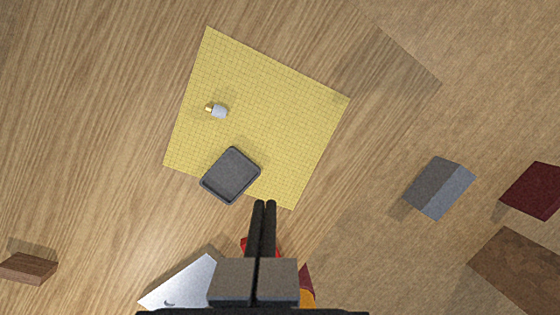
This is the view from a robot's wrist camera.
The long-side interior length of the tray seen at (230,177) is 9 cm.
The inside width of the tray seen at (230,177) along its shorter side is 7 cm.
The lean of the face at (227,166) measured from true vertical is 90 degrees.
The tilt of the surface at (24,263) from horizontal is 90 degrees.
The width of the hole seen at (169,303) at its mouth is 2 cm.
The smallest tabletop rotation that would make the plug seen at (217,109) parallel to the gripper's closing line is 22 degrees.
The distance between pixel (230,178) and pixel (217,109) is 13 cm.
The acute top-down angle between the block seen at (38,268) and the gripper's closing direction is 26 degrees.
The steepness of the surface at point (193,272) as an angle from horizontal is 0 degrees.
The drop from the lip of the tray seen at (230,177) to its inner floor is 1 cm.
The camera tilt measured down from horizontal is 72 degrees.
